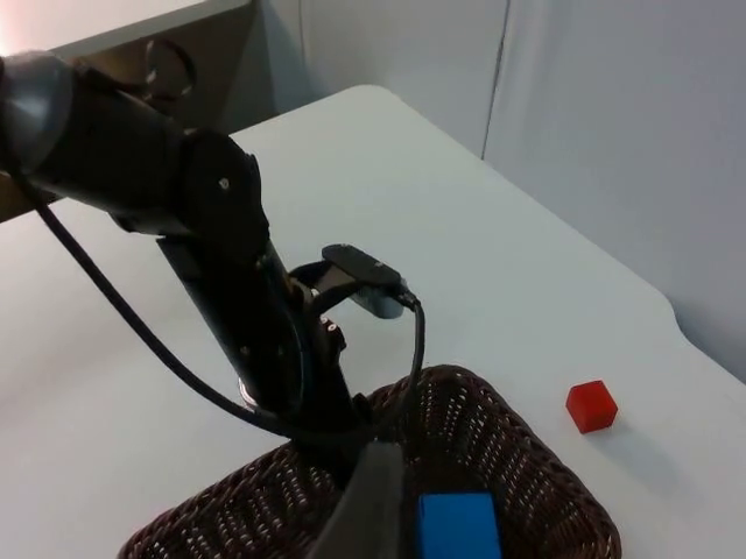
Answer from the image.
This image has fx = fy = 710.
| the red block @ (591, 407) width, estimated | 1.4 inches |
| more distant of the blue block @ (457, 528) / the red block @ (591, 407) | The red block |
| the basket camera range | 20.1 inches |
